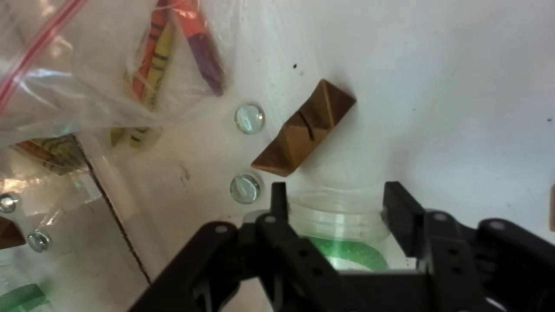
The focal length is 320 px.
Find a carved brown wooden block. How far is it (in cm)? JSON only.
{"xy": [305, 130], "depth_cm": 16.6}
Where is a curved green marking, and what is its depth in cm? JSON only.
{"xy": [346, 248], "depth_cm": 19.2}
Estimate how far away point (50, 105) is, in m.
0.108
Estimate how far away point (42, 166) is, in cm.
25.2
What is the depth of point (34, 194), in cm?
26.5
